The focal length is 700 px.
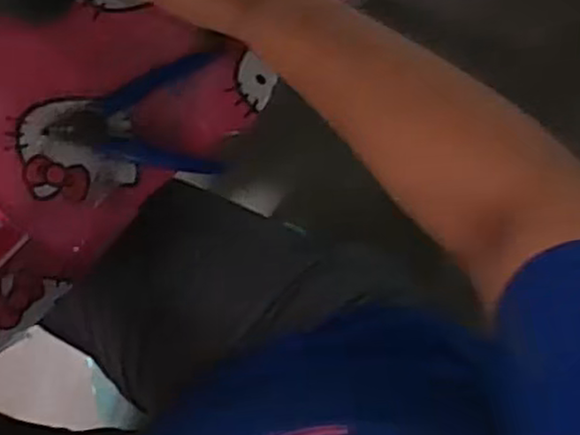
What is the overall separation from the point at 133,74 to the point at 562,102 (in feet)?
4.961

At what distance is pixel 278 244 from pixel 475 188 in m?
0.229

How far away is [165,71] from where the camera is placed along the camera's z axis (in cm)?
49.6

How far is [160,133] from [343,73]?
0.139 meters

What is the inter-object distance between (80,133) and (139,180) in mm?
53

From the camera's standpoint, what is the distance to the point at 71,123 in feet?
1.567

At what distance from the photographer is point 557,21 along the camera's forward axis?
5.409 ft

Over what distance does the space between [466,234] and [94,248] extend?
248mm

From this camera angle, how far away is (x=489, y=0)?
52.31 inches

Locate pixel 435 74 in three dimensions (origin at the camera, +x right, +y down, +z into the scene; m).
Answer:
(0.079, -0.080, 0.398)

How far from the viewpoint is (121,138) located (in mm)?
485

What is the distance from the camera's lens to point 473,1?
131.0 centimetres

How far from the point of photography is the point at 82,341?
1.761 ft

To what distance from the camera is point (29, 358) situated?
3.866 ft

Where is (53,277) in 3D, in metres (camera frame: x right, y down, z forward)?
(-0.164, 0.041, 0.474)

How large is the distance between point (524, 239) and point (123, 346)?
306 millimetres

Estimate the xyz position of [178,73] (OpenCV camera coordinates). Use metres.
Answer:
(-0.081, -0.104, 0.495)

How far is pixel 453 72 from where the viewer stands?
0.395m
